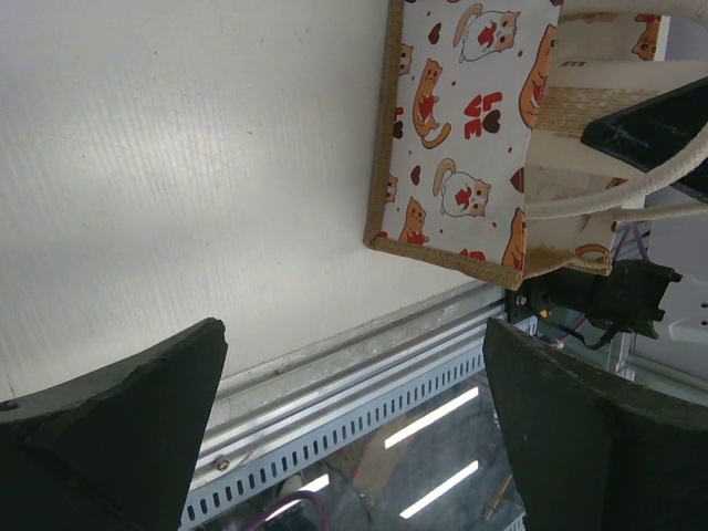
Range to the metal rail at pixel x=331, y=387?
Around 16.3 inches.
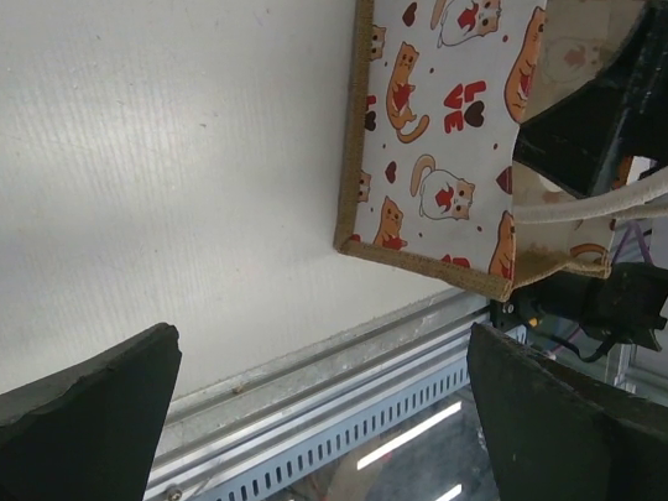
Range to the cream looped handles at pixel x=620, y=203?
Around 8.6 inches.
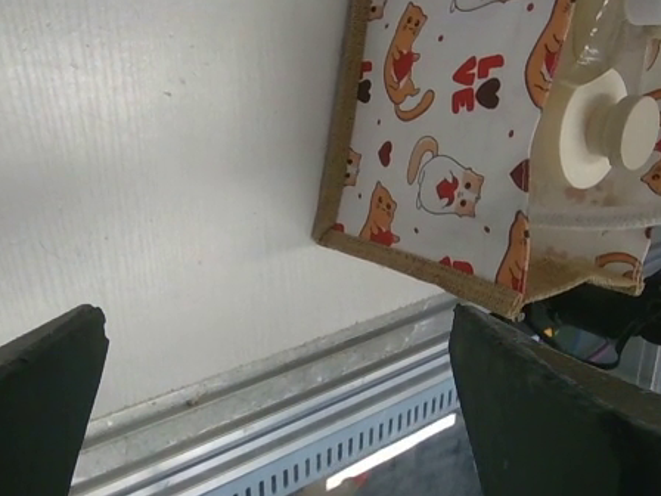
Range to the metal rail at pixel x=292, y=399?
Around 16.9 inches.
